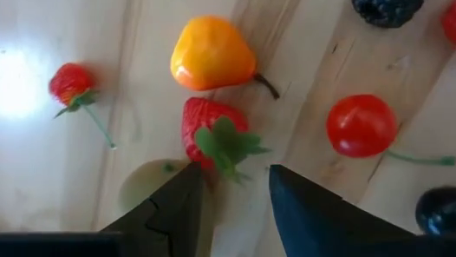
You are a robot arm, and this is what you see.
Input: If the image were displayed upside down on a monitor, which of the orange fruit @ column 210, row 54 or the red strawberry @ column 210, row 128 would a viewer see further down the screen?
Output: the orange fruit
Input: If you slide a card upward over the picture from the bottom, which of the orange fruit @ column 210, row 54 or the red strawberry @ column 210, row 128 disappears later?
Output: the orange fruit
